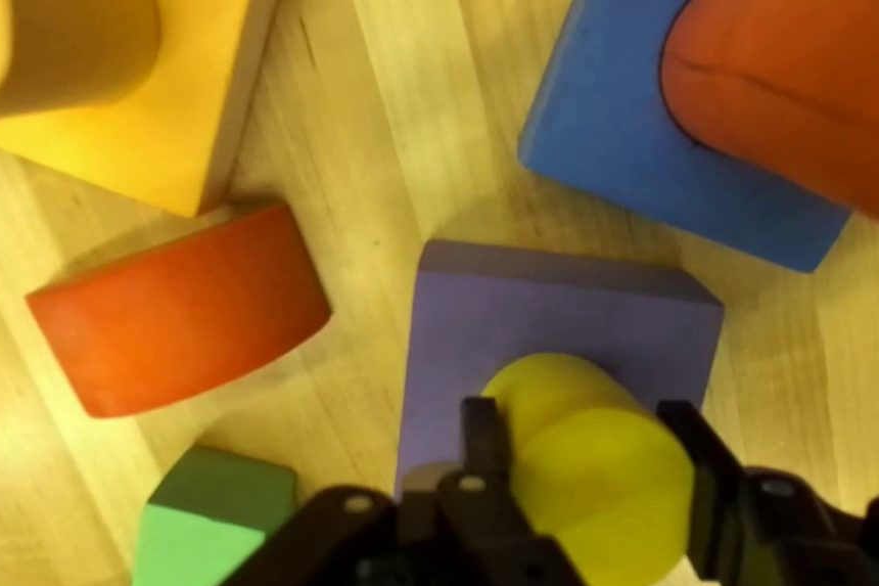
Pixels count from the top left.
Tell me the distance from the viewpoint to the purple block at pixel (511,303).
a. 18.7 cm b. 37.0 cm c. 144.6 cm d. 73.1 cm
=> a. 18.7 cm
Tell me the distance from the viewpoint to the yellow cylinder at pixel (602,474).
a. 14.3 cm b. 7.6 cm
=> a. 14.3 cm
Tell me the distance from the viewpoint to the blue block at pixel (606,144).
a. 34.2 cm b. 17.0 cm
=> b. 17.0 cm
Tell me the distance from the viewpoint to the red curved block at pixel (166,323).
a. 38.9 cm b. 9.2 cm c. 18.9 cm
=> c. 18.9 cm
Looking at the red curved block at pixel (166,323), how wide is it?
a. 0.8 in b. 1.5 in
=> b. 1.5 in
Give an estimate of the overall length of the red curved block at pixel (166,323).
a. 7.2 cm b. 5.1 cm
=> a. 7.2 cm
